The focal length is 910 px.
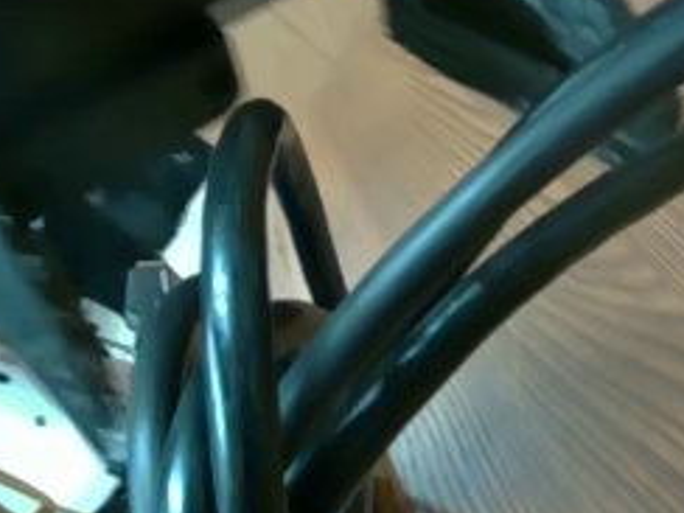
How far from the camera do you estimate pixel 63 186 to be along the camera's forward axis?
0.167 metres

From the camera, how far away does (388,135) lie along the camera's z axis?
0.786m

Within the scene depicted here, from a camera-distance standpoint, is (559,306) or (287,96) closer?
(559,306)

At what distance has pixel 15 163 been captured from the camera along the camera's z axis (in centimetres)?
15.9

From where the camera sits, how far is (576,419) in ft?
1.502

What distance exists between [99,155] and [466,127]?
1.803ft

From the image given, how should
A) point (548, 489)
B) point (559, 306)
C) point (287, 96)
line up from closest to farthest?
point (548, 489)
point (559, 306)
point (287, 96)

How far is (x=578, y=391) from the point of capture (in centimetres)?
46.8

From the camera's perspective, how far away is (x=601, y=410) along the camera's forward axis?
1.478 ft

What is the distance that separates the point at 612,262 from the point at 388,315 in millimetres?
432

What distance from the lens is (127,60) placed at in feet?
0.527

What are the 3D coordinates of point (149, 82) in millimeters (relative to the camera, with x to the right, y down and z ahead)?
(-35, -32, 164)

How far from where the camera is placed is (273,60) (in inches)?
38.22

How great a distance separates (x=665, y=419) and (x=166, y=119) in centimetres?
32.2

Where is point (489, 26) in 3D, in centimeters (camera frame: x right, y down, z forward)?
(2.4, -3.8, 15.4)

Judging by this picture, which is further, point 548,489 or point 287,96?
point 287,96

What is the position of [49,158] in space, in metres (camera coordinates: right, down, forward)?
(-0.053, -0.018, 0.162)

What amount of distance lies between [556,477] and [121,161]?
0.336 m

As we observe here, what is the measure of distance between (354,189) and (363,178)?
12 millimetres

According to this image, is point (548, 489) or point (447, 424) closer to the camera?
point (548, 489)

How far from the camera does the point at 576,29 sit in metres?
0.126

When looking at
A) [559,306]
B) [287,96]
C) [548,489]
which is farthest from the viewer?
[287,96]
